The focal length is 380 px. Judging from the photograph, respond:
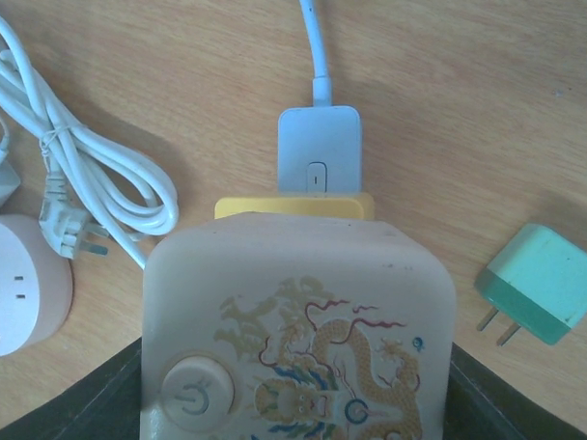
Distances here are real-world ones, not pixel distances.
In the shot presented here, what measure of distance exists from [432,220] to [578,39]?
11.4 cm

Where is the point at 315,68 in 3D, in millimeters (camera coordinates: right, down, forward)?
(12, -84, 209)

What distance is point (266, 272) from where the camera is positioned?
6.5cm

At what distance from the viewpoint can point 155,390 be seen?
0.231 feet

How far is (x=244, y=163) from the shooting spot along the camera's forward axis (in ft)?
0.780

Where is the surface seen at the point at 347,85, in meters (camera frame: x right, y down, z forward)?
(0.031, -0.078, 0.218)

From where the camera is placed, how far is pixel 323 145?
0.197m

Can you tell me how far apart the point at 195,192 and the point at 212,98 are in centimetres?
6.1

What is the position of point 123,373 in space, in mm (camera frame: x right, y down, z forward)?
(-31, 28, 68)

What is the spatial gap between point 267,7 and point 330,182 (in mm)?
118

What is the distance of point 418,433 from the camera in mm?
68

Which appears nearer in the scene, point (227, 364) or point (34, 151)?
point (227, 364)

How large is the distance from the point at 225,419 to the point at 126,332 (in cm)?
23.4

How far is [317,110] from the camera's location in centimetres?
19.6

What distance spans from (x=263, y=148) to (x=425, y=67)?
0.103 metres

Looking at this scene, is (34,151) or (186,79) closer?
(186,79)

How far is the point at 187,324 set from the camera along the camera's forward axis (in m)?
0.067

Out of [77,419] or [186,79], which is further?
[186,79]

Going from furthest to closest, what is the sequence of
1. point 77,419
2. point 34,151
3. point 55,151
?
1. point 34,151
2. point 55,151
3. point 77,419

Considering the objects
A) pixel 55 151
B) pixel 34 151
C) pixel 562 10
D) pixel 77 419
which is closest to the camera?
pixel 77 419

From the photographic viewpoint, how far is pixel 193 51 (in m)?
0.241

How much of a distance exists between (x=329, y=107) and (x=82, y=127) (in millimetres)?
167

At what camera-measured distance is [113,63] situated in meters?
0.256
